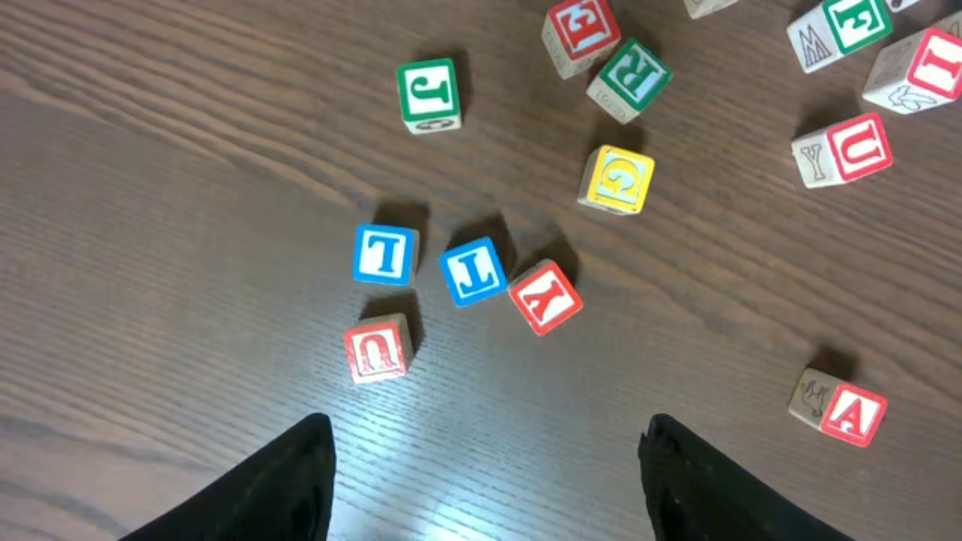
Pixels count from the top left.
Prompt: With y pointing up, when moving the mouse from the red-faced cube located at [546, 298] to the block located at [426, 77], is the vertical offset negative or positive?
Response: Positive

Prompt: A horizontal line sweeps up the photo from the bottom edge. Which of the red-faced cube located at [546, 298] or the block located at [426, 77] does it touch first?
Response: The red-faced cube

